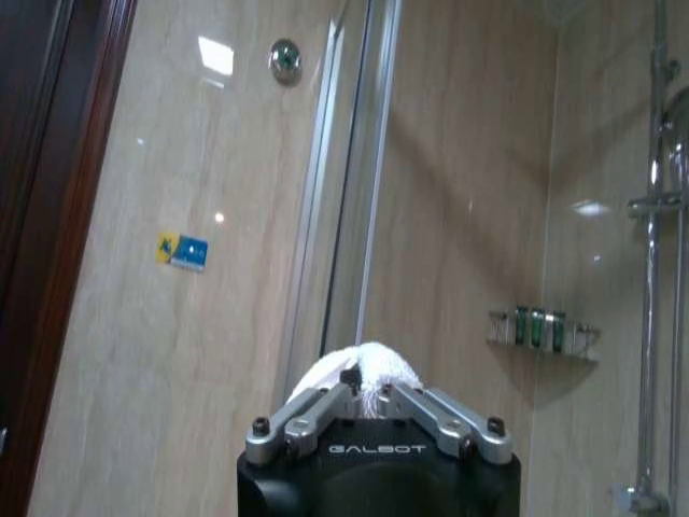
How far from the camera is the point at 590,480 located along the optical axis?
90.0 centimetres

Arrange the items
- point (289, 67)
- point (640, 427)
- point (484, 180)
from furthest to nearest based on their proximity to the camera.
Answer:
point (484, 180), point (289, 67), point (640, 427)

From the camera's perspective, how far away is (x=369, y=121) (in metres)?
0.611

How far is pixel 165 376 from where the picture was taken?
0.861m

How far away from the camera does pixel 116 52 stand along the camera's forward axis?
874 millimetres

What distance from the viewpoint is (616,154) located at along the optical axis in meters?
1.020

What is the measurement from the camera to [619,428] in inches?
33.86

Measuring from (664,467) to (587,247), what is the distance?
0.482 meters

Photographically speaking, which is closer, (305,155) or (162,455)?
(162,455)

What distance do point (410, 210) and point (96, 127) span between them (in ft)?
2.799

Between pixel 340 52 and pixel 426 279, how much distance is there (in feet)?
1.872

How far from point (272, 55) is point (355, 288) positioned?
684mm

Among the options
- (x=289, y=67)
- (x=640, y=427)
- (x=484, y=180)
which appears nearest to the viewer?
(x=640, y=427)

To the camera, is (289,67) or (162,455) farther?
(289,67)

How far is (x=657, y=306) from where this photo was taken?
2.716ft

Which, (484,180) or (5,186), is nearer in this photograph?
(5,186)

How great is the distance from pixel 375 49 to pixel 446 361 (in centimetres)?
72.8

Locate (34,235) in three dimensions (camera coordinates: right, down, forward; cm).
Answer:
(-81.0, -6.0, 89.7)

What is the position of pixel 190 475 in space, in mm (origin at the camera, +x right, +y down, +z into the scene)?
(-389, 385, 854)

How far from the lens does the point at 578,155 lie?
114.2 cm

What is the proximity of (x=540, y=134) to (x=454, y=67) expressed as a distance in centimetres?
36.9

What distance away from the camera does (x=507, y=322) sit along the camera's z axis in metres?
1.131

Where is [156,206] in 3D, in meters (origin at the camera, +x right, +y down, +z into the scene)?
(-0.489, -0.115, 0.888)
